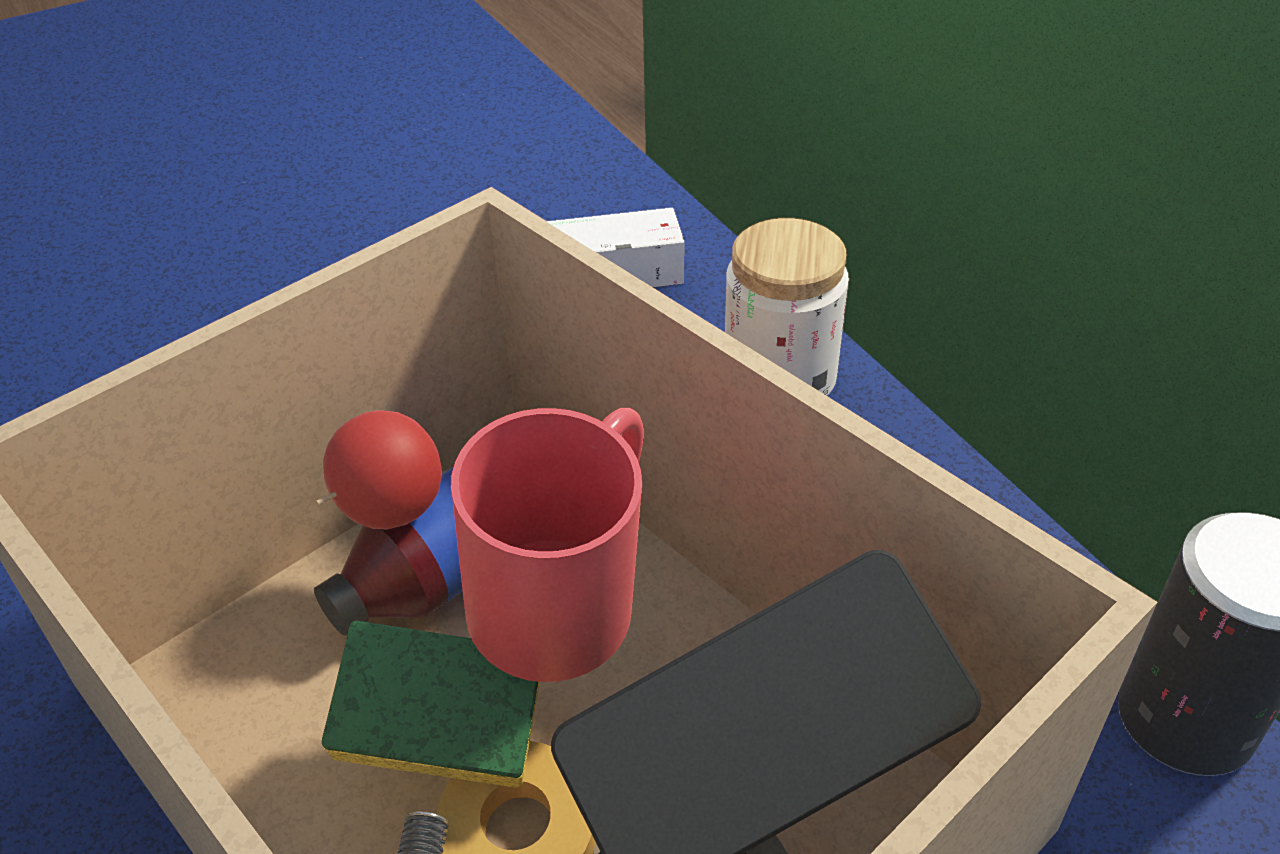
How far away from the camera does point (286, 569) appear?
684 millimetres

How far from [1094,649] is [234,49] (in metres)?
1.02

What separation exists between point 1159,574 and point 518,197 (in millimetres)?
682

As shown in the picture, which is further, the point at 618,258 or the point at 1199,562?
the point at 618,258

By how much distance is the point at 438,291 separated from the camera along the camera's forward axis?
659 mm

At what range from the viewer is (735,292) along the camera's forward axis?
728mm

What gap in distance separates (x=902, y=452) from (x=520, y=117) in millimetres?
656

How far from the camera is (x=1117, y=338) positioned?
3.479ft

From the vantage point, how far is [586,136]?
1032 mm

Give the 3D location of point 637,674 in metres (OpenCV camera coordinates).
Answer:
(-0.001, 0.129, 0.627)

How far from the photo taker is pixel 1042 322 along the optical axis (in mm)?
1139

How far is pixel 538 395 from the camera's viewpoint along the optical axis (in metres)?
0.72

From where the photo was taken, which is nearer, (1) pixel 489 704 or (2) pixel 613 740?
(2) pixel 613 740

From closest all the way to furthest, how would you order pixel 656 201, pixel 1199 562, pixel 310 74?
pixel 1199 562, pixel 656 201, pixel 310 74

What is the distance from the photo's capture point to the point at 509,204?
2.130 ft

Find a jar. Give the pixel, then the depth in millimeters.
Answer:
(789,297), 710 millimeters

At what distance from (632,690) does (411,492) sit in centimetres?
17.5

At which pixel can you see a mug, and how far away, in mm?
(549, 507), 561 mm

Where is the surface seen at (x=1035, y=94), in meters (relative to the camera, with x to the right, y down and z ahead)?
(0.342, -0.287, 1.042)
